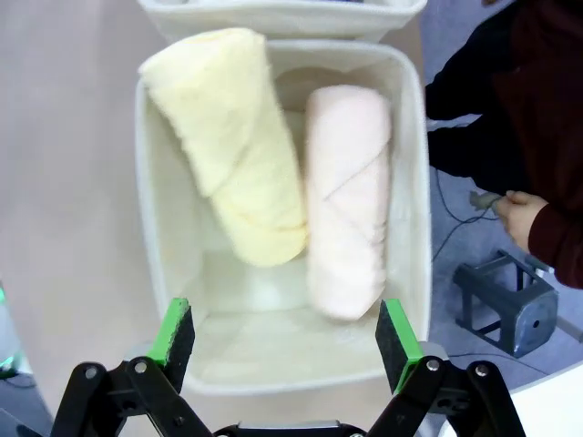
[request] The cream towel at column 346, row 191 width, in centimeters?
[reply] 7.3 centimeters.
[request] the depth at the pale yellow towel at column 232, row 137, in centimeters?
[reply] 20.4 centimeters.
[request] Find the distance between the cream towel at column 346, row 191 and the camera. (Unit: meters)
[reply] 0.274 meters.
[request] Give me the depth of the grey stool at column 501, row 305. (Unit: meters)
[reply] 1.103 meters.
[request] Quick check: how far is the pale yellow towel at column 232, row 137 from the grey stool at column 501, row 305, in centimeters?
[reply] 129.6 centimeters.
